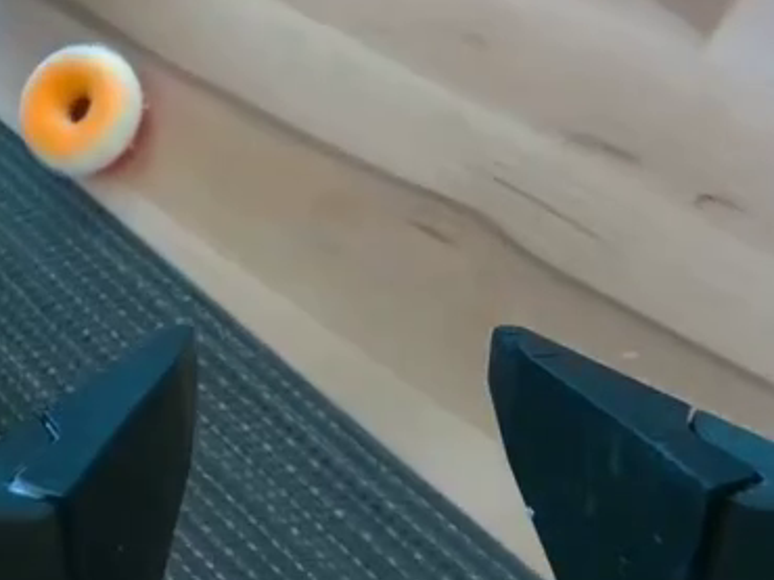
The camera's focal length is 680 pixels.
If the orange mini donut were knocked straight sideways toward the closer of the photo's left and right edges, which edge would it head for, left or right?
Answer: Left
If the gripper moved a little to the left in this view, would it get closer to the orange mini donut?
Answer: Yes
